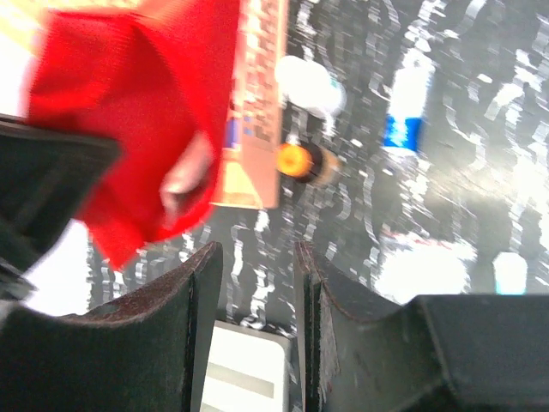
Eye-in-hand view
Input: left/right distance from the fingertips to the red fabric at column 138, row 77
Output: left: 5.9 cm
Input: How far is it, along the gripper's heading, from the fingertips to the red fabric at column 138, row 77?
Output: 7.6 cm
